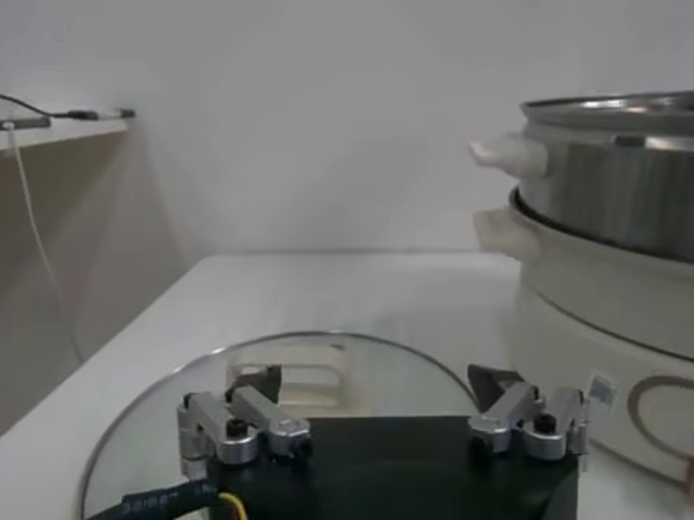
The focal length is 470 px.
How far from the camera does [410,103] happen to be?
0.619m

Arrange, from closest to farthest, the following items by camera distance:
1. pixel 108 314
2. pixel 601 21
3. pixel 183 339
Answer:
1. pixel 183 339
2. pixel 601 21
3. pixel 108 314

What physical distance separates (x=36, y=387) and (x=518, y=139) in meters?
0.936

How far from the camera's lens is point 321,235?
0.698m

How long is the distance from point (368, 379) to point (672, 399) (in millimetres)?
216

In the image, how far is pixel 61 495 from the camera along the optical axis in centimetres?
30.1

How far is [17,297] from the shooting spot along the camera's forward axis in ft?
2.602

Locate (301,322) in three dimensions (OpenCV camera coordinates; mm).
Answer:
(-49, 68, 502)

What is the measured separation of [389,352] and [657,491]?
0.722 ft

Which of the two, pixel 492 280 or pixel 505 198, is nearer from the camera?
pixel 492 280

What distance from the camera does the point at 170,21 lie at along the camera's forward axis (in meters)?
0.621

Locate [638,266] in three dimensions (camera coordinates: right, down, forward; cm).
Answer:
(16.0, 0.3, 25.2)

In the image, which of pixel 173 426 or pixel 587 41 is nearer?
pixel 173 426

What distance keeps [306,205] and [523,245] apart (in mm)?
412

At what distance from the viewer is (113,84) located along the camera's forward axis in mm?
659

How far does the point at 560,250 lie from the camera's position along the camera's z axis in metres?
0.294

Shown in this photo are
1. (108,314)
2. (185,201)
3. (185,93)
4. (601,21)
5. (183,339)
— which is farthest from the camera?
(108,314)

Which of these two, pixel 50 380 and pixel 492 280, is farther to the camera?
pixel 50 380

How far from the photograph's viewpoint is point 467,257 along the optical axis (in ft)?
2.130

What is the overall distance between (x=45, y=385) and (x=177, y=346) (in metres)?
0.562

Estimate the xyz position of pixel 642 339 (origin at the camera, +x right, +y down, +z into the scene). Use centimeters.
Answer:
(17.1, 4.6, 26.5)

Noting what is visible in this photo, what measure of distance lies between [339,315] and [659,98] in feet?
1.226

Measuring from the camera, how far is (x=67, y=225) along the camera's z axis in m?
0.741
